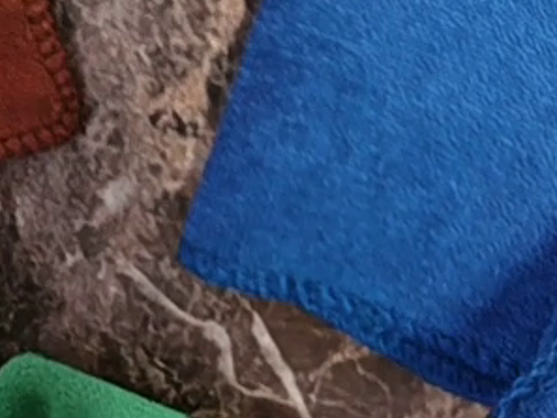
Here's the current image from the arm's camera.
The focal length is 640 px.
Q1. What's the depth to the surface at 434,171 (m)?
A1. 0.111 m

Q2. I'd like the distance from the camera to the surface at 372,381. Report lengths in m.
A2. 0.127 m

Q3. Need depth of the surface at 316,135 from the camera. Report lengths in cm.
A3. 11.6 cm

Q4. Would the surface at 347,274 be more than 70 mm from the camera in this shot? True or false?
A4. true

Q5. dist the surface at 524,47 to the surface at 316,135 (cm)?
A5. 4.1 cm

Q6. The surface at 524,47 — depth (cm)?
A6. 10.2 cm

